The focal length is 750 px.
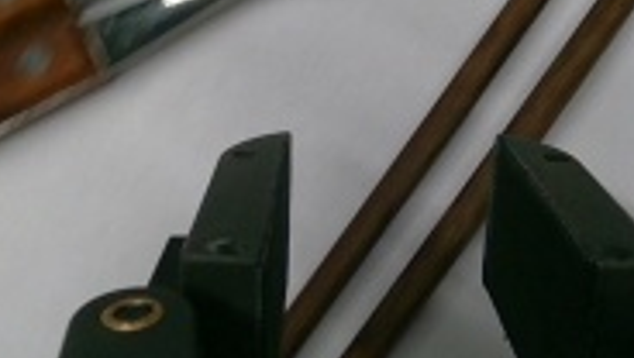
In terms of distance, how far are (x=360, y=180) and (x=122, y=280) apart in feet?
0.146

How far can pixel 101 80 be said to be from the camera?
140 mm

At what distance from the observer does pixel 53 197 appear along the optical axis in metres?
0.137

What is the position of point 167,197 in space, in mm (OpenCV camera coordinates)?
(-27, 3, 135)

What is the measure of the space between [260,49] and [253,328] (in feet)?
0.268

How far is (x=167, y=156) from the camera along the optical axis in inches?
5.42

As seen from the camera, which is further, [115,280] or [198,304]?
[115,280]

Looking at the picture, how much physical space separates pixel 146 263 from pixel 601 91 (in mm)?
87

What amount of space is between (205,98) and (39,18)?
0.035m

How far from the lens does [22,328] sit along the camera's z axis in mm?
129

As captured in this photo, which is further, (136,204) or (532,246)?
(136,204)

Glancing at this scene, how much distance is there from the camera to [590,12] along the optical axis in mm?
141

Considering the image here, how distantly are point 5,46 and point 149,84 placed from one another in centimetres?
2.8

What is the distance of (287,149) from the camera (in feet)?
0.318

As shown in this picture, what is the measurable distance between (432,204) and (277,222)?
0.054 meters

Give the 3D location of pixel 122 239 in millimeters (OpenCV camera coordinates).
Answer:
(-34, 11, 133)

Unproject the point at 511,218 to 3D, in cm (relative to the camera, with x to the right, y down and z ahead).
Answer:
(2.3, 0.5, 8.9)

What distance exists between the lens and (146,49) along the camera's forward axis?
14.2 cm

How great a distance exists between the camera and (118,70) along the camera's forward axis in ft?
0.464

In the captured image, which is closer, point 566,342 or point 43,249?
point 566,342

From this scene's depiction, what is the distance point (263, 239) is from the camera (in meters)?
0.074
